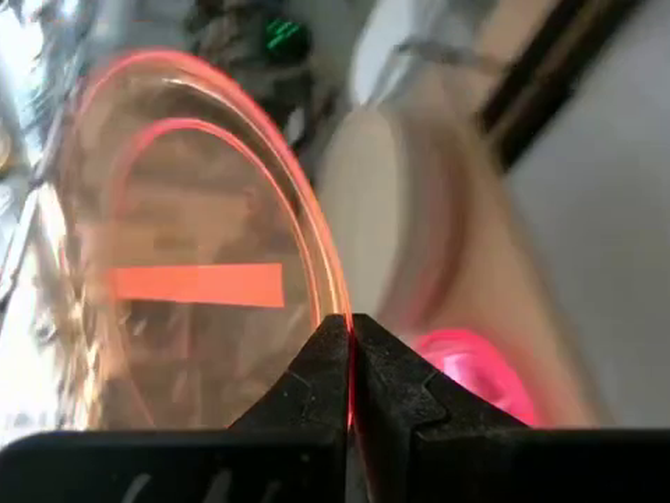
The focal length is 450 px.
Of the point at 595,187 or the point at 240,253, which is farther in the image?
the point at 595,187

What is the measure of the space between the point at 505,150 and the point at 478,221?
230 mm

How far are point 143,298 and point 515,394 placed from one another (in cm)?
21.1

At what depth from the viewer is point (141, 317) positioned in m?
0.17

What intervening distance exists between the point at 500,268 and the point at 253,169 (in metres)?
0.20

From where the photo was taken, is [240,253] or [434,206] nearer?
[240,253]

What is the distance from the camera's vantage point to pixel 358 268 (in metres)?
0.36

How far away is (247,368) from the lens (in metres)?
0.14

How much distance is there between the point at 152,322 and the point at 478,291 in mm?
215

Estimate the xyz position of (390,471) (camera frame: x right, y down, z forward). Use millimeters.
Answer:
(9, 36, 73)

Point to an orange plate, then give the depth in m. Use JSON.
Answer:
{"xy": [191, 252], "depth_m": 0.155}

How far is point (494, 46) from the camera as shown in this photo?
20.01 inches

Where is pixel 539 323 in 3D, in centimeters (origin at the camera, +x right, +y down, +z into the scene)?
(11.2, 4.0, 25.4)

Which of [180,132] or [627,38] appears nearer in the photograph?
[180,132]

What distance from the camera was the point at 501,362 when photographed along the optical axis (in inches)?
10.96

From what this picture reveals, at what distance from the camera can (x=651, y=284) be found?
1.134ft

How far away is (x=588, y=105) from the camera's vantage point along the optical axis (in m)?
0.41

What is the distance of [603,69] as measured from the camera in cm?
39.7
